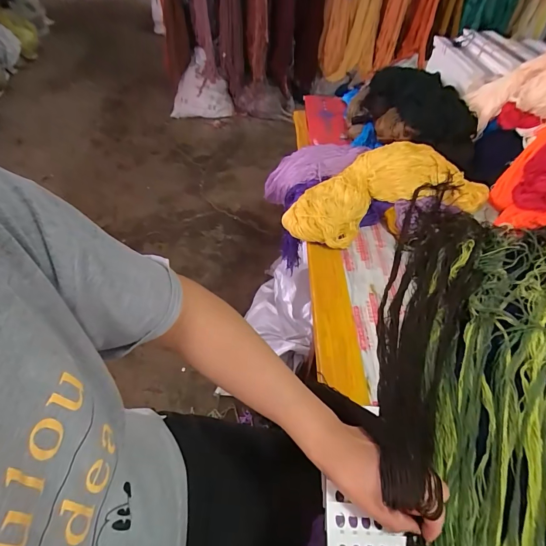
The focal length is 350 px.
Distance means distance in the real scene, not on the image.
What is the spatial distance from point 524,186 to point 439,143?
0.192m

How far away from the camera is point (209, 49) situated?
2.390 meters

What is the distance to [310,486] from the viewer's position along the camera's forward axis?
54.8cm

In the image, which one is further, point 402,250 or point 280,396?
point 402,250

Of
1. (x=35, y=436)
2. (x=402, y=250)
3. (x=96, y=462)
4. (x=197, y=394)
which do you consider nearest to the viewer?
(x=35, y=436)

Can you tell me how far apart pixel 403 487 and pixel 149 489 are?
25.4 centimetres

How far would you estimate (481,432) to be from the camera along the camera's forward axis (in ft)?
1.378

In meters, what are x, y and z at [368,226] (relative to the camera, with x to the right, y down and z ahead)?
(0.197, -0.095, 0.717)

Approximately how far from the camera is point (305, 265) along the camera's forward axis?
0.930 metres

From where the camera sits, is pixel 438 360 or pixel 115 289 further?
pixel 438 360

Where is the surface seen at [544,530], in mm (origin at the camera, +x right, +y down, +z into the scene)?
(265, 252, 340)

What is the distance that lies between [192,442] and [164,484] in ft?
0.536

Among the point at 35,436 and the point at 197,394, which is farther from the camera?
the point at 197,394

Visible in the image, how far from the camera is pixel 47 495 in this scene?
0.757ft

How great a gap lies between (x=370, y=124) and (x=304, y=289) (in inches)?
17.85

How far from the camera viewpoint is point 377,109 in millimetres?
920

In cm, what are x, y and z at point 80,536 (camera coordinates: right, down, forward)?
(-14.1, 19.3, 25.5)

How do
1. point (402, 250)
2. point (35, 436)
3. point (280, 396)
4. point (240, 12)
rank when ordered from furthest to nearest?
1. point (240, 12)
2. point (402, 250)
3. point (280, 396)
4. point (35, 436)

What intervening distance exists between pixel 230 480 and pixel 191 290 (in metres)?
0.342

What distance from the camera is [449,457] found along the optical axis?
15.49 inches

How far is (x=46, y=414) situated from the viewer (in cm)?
23.4

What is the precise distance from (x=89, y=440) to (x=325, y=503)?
0.793 ft

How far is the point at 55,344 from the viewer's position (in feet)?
0.800
